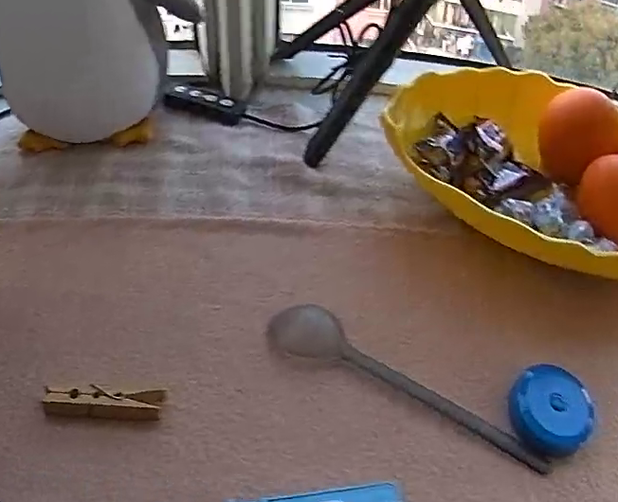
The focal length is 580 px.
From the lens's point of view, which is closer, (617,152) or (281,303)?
(281,303)

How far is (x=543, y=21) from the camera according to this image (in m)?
0.504

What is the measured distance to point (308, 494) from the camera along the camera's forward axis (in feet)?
0.775

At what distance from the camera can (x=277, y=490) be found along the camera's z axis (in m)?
0.241

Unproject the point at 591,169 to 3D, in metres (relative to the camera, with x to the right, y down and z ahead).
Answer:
(0.200, -0.064, 0.374)

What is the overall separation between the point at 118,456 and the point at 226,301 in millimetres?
105

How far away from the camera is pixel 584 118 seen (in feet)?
1.324

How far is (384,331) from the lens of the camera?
0.314 metres

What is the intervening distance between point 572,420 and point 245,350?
0.576 feet

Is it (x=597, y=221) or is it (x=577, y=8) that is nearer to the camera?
(x=597, y=221)

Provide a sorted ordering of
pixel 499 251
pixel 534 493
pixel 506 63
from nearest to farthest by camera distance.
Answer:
1. pixel 534 493
2. pixel 499 251
3. pixel 506 63

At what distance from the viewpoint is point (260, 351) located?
294 millimetres

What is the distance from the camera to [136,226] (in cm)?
35.1

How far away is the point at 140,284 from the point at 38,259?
0.224ft

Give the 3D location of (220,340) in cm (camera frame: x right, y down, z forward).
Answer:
(-4.5, 4.6, 29.6)

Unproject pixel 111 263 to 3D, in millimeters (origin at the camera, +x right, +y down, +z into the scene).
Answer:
(-114, 6, 326)

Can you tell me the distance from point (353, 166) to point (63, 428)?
0.270 metres

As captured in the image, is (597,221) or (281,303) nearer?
(281,303)

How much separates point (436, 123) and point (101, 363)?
29.0cm

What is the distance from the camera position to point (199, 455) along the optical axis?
0.249 meters

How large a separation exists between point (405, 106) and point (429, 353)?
183 mm

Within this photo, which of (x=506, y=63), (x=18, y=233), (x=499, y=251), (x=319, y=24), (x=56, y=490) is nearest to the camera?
(x=56, y=490)

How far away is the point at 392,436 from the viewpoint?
0.879 feet
